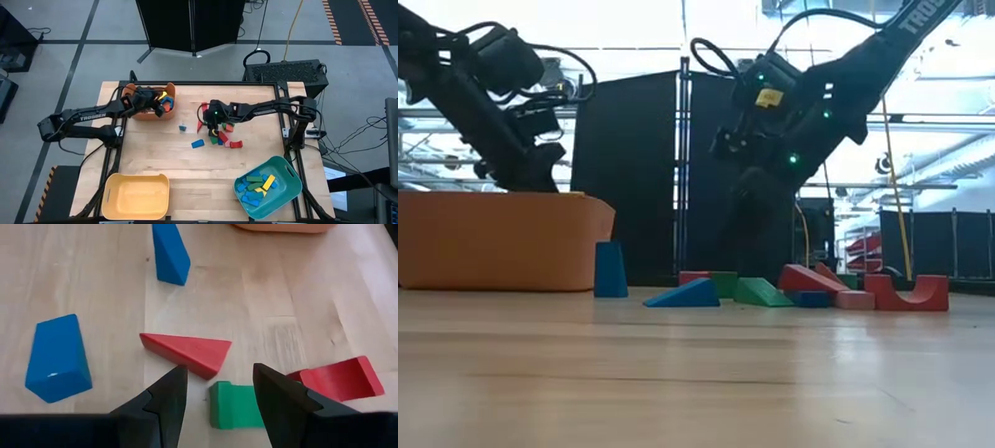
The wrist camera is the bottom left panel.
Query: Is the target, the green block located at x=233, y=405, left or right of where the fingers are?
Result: right
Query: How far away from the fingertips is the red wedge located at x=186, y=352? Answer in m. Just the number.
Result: 0.033
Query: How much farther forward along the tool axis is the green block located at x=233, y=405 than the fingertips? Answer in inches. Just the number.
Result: 0.7
